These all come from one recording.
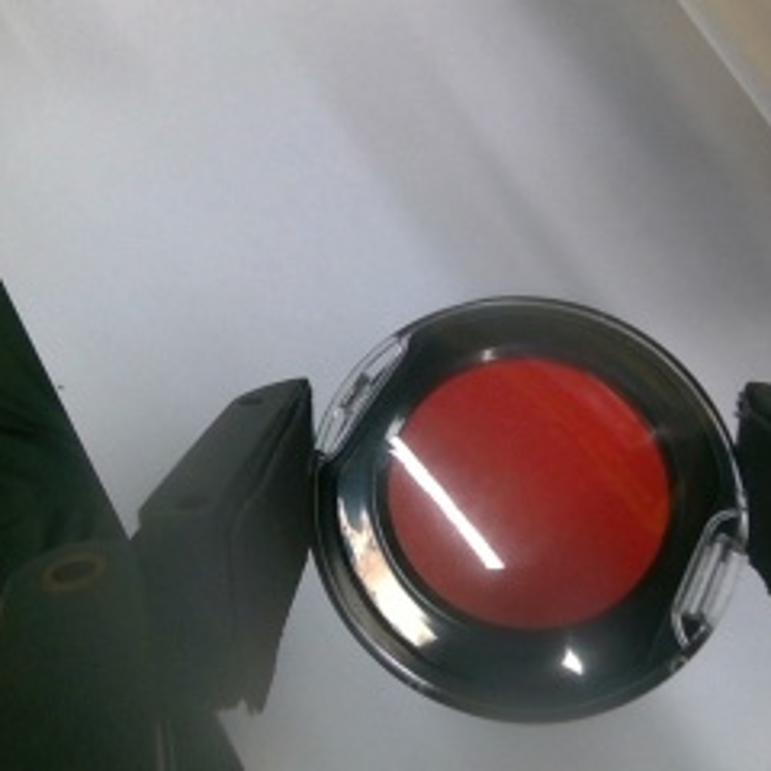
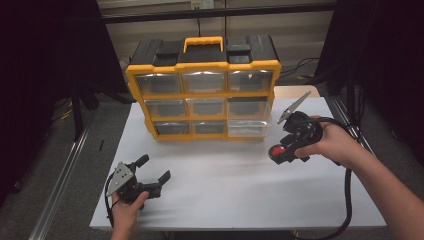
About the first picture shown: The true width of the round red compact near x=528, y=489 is 55 mm.
